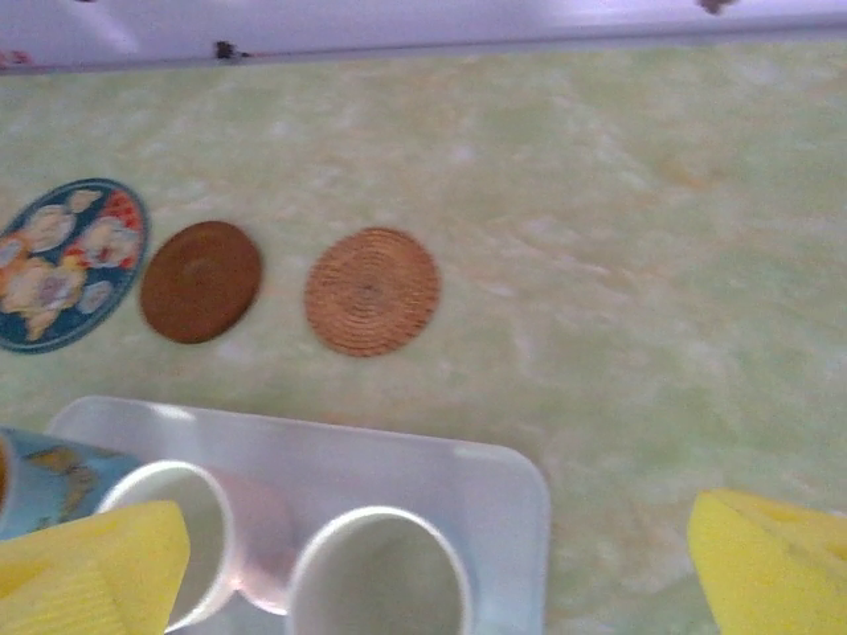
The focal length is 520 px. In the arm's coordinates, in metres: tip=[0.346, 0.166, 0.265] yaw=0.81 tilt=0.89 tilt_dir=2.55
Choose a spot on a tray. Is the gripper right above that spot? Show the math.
Tray: pixel (481, 492)
Spot straight below the gripper: (523, 547)
Offset right in the picture ≈ -0.024 m
Offset up in the picture ≈ 0.032 m
Picture right, in the arm's axes = (cos(yaw), sin(yaw)) = (cos(0.81), sin(0.81)) = (0.689, 0.724)
Picture up, in the arm's axes = (-sin(yaw), cos(yaw)) = (-0.724, 0.689)
Move = offset right * picture right + offset up * picture up = -0.024 * (0.689, 0.724) + 0.032 * (-0.724, 0.689) = (-0.040, 0.005) m
Goal = tip + move = (0.346, 0.166) + (-0.040, 0.005) = (0.306, 0.171) m
Distance to move = sqrt((-0.040)^2 + 0.005^2) = 0.040 m
Lined up (within 0.02 m)? 0.040 >= 0.02, so no
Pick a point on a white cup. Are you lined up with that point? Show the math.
White cup: pixel (236, 516)
Spot straight below the gripper: (523, 547)
Offset right in the picture ≈ -0.133 m
Offset up in the picture ≈ 0.015 m
Picture right, in the arm's axes = (cos(yaw), sin(yaw)) = (cos(0.81), sin(0.81)) = (0.689, 0.724)
Picture up, in the arm's axes = (-sin(yaw), cos(yaw)) = (-0.724, 0.689)
Move = offset right * picture right + offset up * picture up = -0.133 * (0.689, 0.724) + 0.015 * (-0.724, 0.689) = (-0.102, -0.086) m
Goal = tip + move = (0.346, 0.166) + (-0.102, -0.086) = (0.244, 0.080) m
Distance to move = sqrt((-0.102)^2 + (-0.086)^2) = 0.133 m
Lined up (within 0.02 m)? 0.133 >= 0.02, so no
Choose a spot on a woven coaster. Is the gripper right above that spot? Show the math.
Woven coaster: pixel (375, 285)
Spot straight below the gripper: (523, 547)
Offset right in the picture ≈ -0.095 m
Offset up in the picture ≈ 0.188 m
Picture right, in the arm's axes = (cos(yaw), sin(yaw)) = (cos(0.81), sin(0.81)) = (0.689, 0.724)
Picture up, in the arm's axes = (-sin(yaw), cos(yaw)) = (-0.724, 0.689)
Move = offset right * picture right + offset up * picture up = -0.095 * (0.689, 0.724) + 0.188 * (-0.724, 0.689) = (-0.202, 0.061) m
Goal = tip + move = (0.346, 0.166) + (-0.202, 0.061) = (0.144, 0.227) m
Distance to move = sqrt((-0.202)^2 + 0.061^2) = 0.211 m
Lined up (within 0.02 m)? 0.211 >= 0.02, so no
